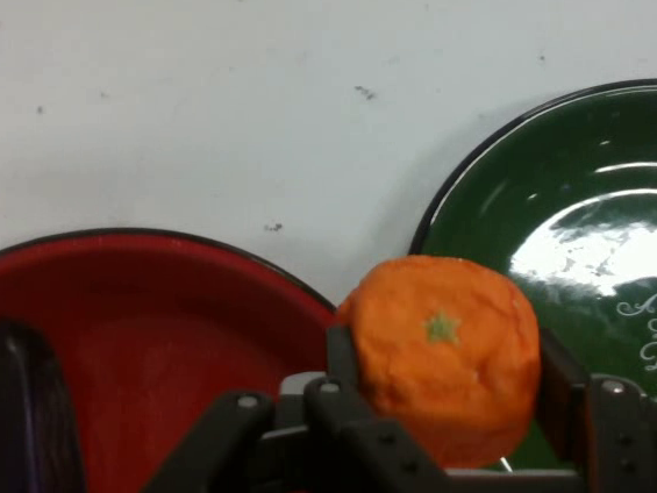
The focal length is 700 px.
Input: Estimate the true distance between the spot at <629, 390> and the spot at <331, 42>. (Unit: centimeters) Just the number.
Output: 24.9
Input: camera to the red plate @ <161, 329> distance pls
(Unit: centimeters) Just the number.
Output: 28.7
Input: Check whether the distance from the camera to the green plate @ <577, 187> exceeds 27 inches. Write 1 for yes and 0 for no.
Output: 0
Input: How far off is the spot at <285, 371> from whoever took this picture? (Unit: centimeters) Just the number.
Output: 27.6
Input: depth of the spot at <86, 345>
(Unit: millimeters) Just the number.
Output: 286
